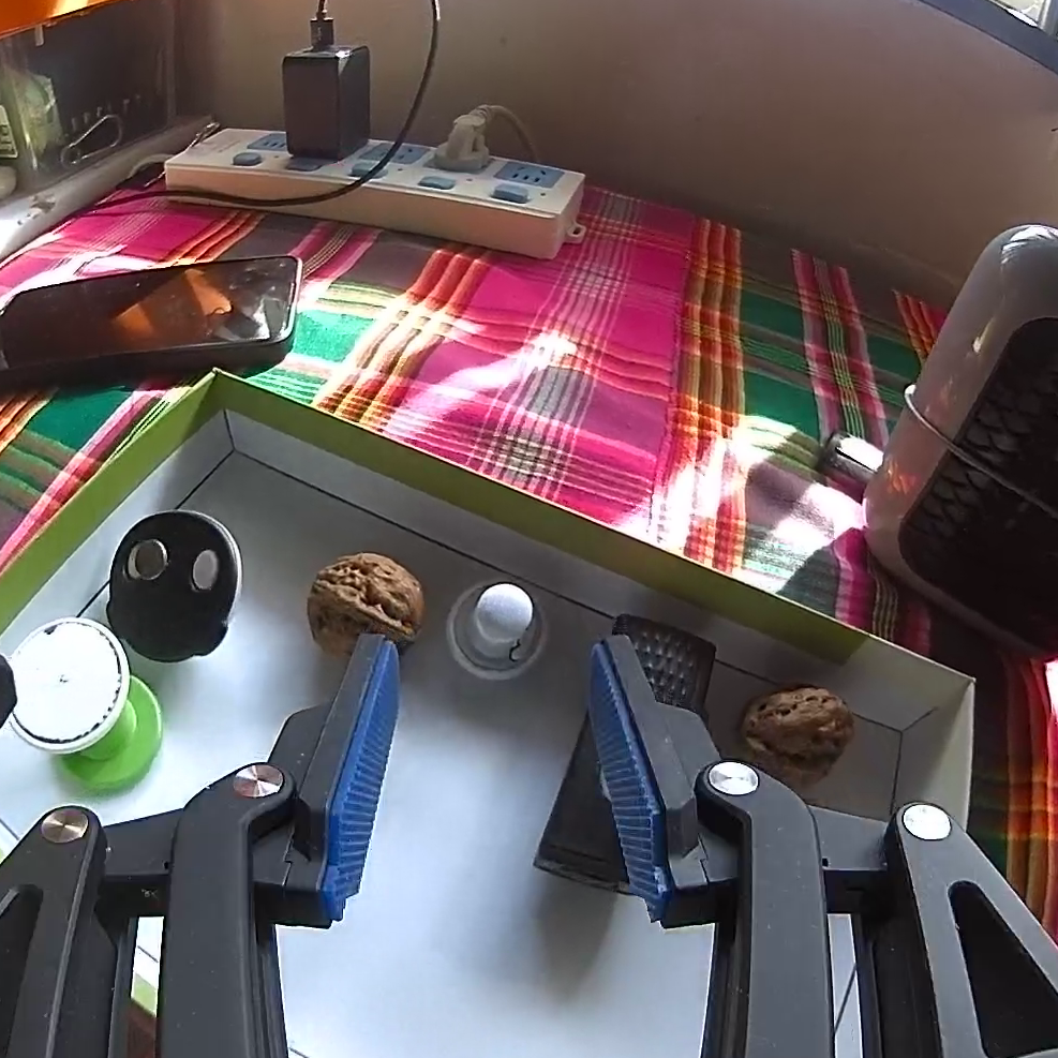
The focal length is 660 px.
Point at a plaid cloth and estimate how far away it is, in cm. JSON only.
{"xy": [655, 382], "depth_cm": 26.4}
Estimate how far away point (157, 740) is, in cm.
14.4
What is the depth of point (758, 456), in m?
0.24
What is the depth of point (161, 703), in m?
0.15
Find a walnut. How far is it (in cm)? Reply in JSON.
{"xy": [358, 594], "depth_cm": 15.6}
